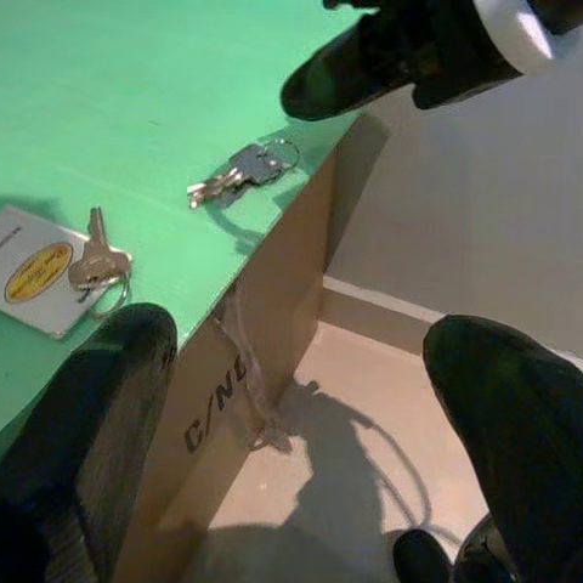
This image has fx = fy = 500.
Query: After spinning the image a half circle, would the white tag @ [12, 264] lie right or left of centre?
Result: Right
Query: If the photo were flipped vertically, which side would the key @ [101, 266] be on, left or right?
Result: Left
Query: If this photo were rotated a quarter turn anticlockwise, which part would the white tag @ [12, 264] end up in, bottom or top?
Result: Bottom
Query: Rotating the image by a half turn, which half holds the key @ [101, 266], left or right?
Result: Right
